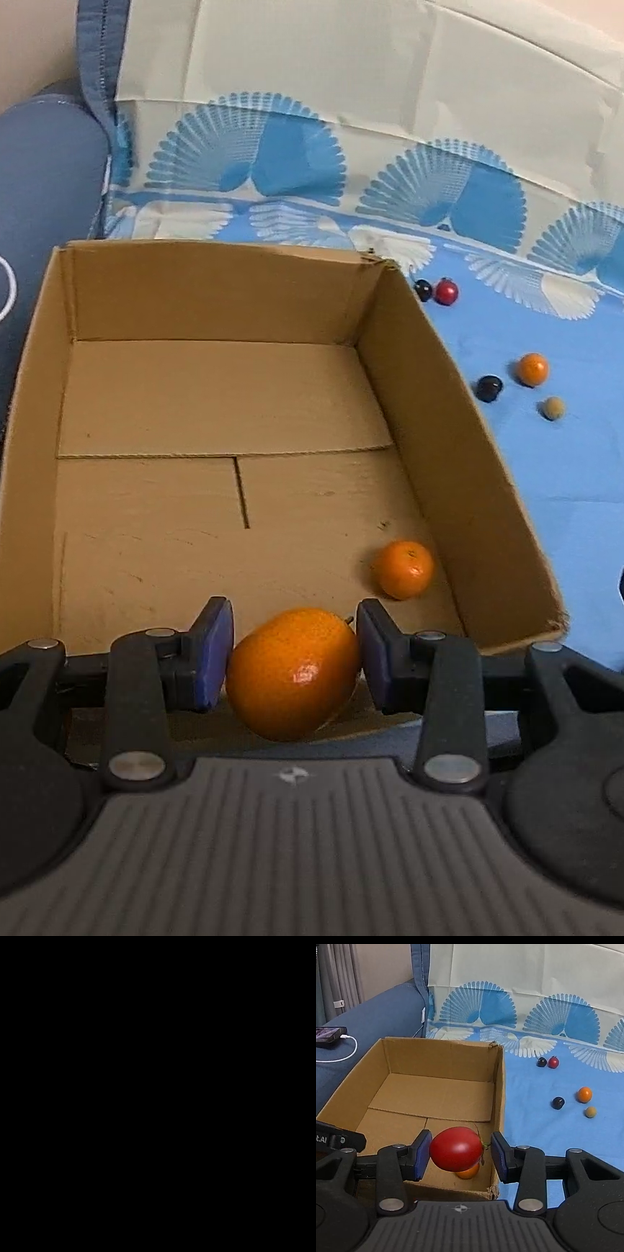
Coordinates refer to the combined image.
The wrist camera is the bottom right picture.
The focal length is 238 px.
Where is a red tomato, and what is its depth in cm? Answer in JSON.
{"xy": [456, 1149], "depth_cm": 12.8}
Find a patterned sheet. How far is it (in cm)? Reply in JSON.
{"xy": [622, 1109], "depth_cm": 49.4}
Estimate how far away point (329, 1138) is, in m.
0.143
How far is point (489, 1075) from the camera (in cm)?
54.7
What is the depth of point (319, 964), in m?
0.754
